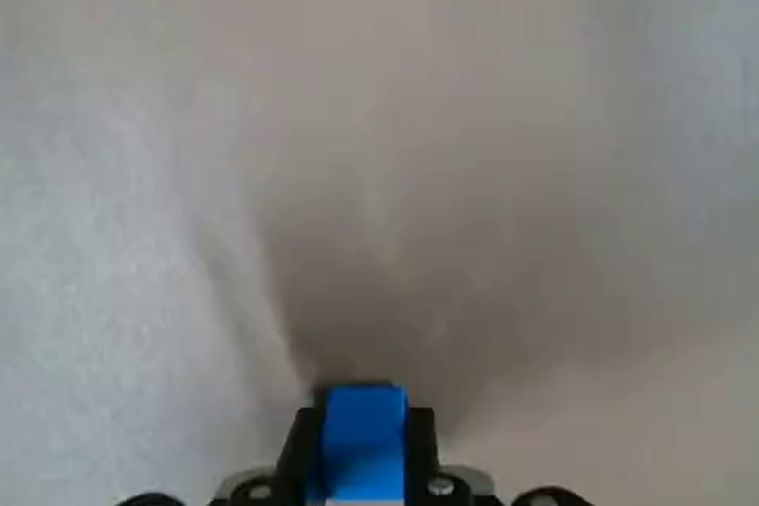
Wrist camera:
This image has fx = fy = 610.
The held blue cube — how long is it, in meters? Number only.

0.027

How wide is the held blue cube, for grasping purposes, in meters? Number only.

0.019

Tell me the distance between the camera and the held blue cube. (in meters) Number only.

0.135

